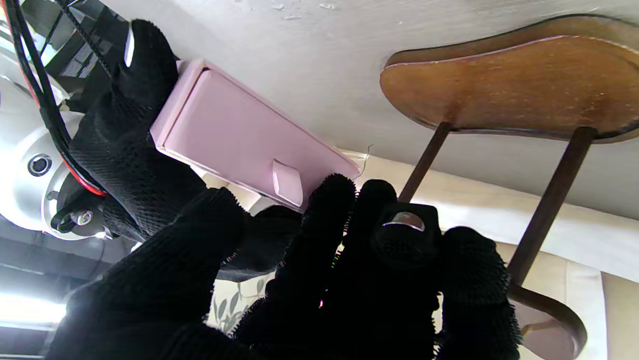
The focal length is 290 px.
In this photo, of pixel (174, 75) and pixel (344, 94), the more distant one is pixel (344, 94).
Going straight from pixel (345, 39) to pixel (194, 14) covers 313 mm.
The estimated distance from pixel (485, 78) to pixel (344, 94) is 235 mm.
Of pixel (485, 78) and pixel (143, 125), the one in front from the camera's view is pixel (143, 125).
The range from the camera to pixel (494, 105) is 278 mm.
